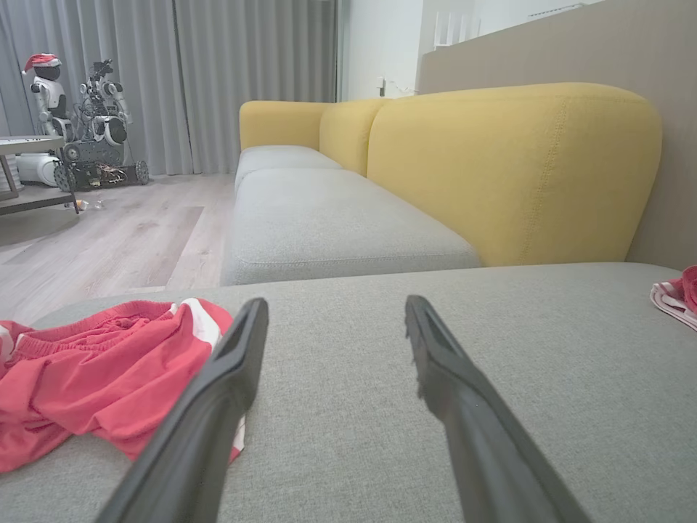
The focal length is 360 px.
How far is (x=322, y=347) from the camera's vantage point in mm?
355

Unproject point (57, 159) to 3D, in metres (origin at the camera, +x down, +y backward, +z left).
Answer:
(-0.789, -2.606, 2.231)

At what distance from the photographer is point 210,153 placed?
3506 millimetres

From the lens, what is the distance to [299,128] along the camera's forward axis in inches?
109.83

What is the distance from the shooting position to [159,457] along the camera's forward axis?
0.190 feet

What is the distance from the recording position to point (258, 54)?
330.6 centimetres

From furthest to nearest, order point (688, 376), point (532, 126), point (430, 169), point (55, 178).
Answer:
point (55, 178), point (430, 169), point (532, 126), point (688, 376)

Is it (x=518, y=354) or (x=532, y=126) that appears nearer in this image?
(x=518, y=354)

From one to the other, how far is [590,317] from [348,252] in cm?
42.8

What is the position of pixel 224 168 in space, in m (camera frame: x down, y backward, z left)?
(-0.941, -3.596, 1.259)

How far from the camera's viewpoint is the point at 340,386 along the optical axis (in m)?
0.306

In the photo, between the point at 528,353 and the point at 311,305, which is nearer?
the point at 528,353

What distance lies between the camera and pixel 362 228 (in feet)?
2.662

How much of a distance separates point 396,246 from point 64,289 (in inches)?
48.45

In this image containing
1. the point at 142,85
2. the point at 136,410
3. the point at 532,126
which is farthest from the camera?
the point at 142,85

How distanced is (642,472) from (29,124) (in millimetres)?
4317

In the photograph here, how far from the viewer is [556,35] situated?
1.034 meters

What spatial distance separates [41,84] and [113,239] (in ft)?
6.751

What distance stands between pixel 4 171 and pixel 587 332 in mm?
3461

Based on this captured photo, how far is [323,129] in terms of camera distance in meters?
2.629

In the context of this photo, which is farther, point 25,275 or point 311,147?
point 311,147

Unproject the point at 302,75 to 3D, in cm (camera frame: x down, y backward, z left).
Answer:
(-178.8, -346.2, 44.6)

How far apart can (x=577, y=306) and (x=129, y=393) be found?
0.505 meters
